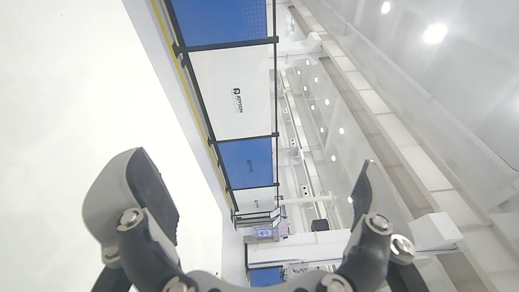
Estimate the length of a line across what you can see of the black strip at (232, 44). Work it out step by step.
Actual size ≈ 108.6 cm
Opposite edges: (179, 50), (279, 39)
Size in pixels = √((279 - 179)² + (50 - 39)²) = 101 px
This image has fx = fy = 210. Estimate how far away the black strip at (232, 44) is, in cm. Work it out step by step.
Depth = focal length × actual size / size in pixels = 210 × 108.6 / 101 = 225.8 cm
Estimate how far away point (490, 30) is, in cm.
302.8
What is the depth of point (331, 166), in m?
6.265
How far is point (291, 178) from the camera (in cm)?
609.2
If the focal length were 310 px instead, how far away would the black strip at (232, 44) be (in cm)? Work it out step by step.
Depth = focal length × actual size / size in pixels = 310 × 108.6 / 101 = 333.3 cm
